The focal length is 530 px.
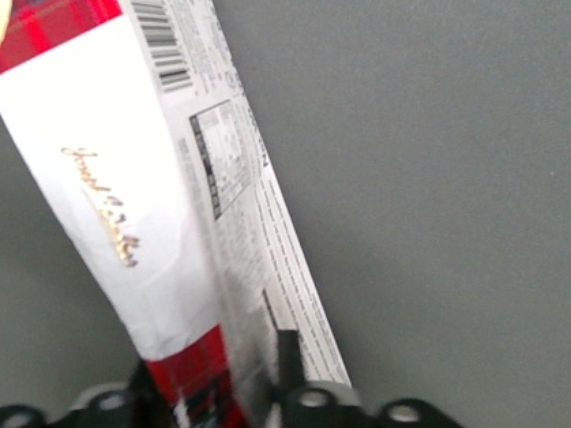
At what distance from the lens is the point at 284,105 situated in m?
0.196

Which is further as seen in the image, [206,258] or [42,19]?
[206,258]

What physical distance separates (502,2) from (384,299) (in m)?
0.117

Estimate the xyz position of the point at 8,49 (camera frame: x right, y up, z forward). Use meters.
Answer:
(-0.050, 0.030, 0.091)

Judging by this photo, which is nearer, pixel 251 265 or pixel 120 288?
pixel 120 288

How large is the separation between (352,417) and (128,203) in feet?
0.221

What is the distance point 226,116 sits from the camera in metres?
0.139

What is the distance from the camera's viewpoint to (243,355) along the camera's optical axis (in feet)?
0.430

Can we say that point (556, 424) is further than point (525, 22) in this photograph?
Yes

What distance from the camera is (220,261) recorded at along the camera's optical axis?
0.119 meters

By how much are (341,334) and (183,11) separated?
0.143 m

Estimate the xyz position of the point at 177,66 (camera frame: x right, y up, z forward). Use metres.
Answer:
(-0.024, 0.032, 0.113)

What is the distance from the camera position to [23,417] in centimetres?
10.9

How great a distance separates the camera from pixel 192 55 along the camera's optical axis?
12.6 centimetres

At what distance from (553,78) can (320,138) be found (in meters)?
0.085

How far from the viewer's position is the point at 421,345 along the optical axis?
21.8 centimetres

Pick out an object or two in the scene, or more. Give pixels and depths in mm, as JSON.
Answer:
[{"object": "red cookie box", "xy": [145, 216], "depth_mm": 104}]

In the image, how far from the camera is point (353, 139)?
198 mm
